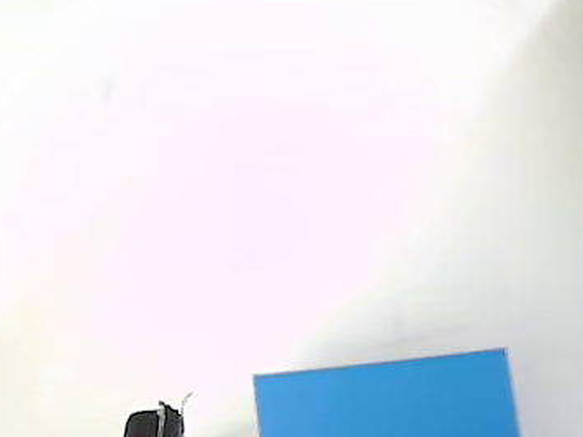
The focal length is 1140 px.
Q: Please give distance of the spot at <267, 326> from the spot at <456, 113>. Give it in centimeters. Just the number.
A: 7.8
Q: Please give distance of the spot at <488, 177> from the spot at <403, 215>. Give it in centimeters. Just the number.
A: 2.6
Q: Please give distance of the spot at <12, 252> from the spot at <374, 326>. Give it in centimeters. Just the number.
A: 9.8
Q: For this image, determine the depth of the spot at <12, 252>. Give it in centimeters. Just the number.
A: 29.5
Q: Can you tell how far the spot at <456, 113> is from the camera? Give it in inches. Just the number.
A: 12.1
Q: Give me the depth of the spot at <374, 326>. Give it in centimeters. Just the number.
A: 28.6
